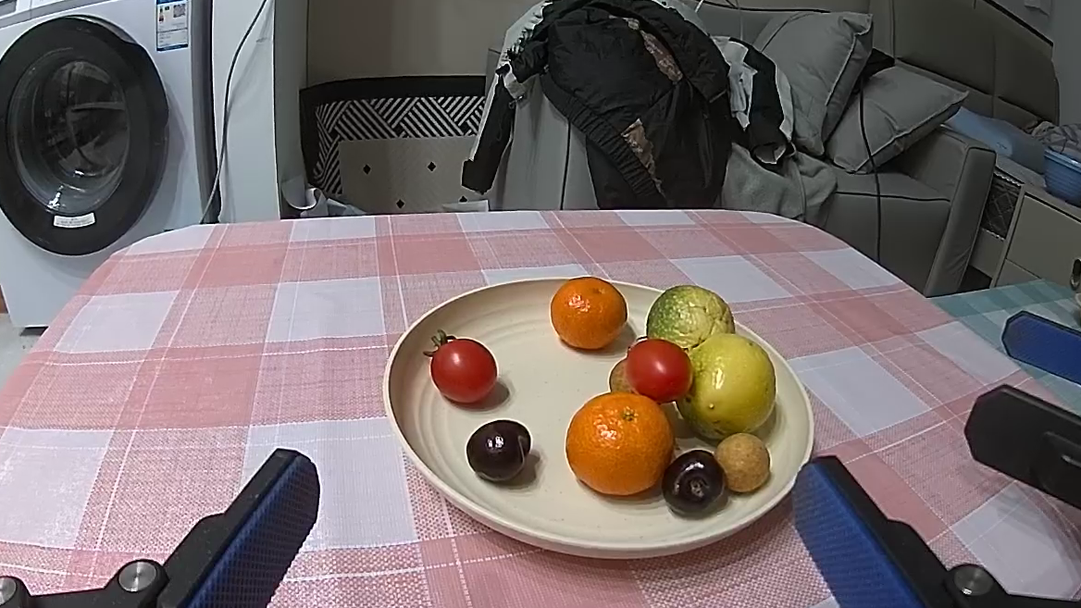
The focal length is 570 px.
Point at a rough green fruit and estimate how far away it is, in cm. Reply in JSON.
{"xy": [685, 316], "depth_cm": 28.0}
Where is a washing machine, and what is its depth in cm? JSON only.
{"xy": [130, 167], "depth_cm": 82.8}
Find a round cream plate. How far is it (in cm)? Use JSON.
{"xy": [546, 379], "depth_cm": 28.9}
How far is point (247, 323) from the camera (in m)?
0.313
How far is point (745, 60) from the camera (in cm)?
119.6
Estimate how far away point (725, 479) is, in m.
0.209
